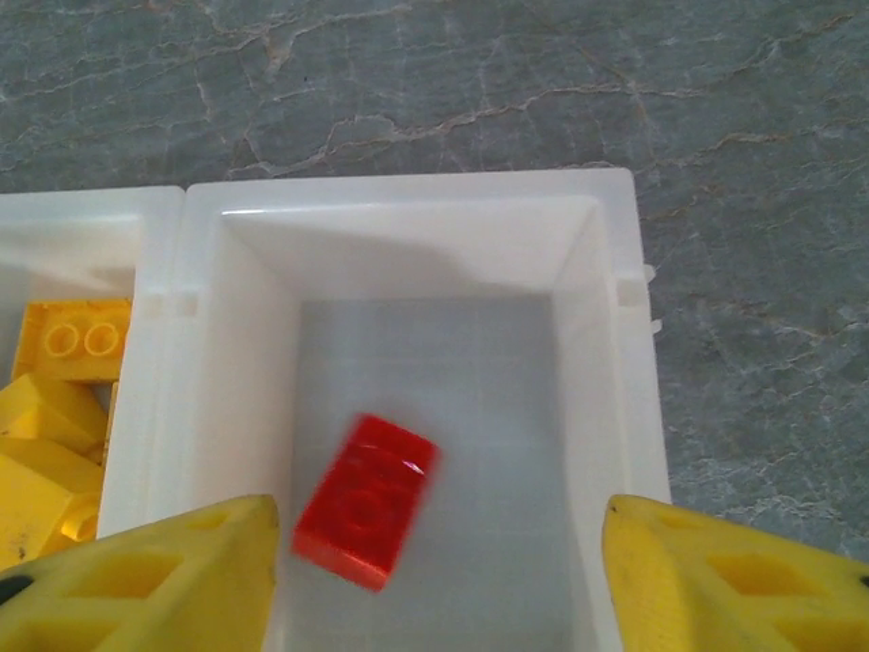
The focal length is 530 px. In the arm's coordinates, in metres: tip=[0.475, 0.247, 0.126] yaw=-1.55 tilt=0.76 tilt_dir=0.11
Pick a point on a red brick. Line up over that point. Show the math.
Red brick: pixel (368, 501)
Where the gripper would land: (466, 502)
Gap right in the picture ≈ -0.027 m
Gap up in the picture ≈ 0.002 m
Picture right, in the arm's axes = (cos(yaw), sin(yaw)) = (cos(-1.55), sin(-1.55)) = (0.021, -1.000)
Picture up, in the arm's axes = (-sin(yaw), cos(yaw)) = (1.000, 0.021)
Move = gap right × picture right + gap up × picture up = -0.027 × (0.021, -1.000) + 0.002 × (1.000, 0.021) = (0.001, 0.027) m
Target = tip + move = (0.475, 0.247) + (0.001, 0.027) = (0.476, 0.274) m
Distance to move = √(0.001² + 0.027²) = 0.027 m
Lined up already (within 0.02 m)? 0.027 ≥ 0.02, so no
